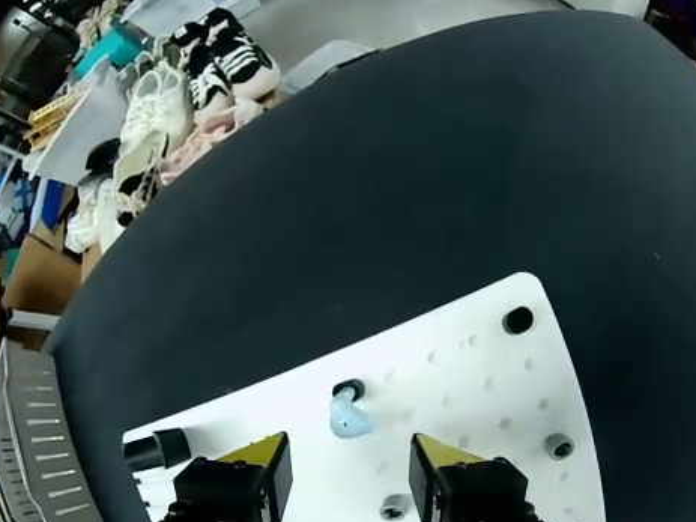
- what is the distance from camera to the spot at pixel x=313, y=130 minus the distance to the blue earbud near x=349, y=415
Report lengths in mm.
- The gap is 94 millimeters.
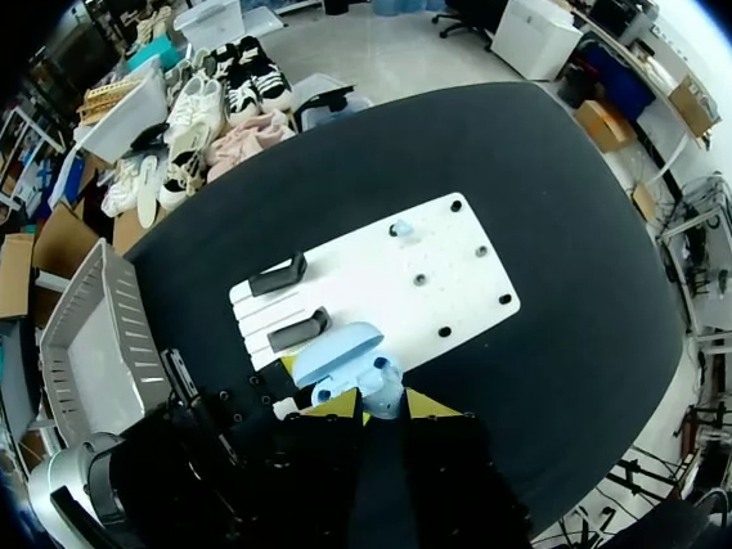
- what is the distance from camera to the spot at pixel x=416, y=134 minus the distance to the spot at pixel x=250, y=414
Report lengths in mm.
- The gap is 219 millimeters.
